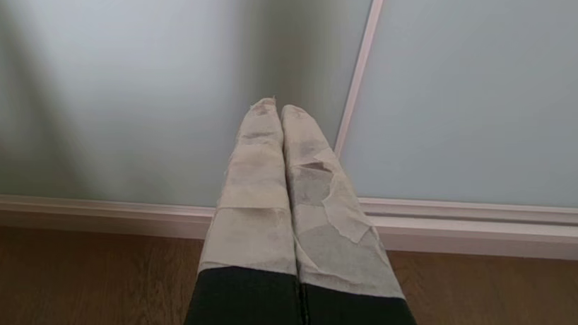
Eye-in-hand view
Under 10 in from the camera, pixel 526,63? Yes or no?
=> no
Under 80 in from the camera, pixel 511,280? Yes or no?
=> yes
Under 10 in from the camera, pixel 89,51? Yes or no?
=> no
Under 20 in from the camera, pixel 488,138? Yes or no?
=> no
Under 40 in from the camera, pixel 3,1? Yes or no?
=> yes
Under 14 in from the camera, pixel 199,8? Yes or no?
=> no
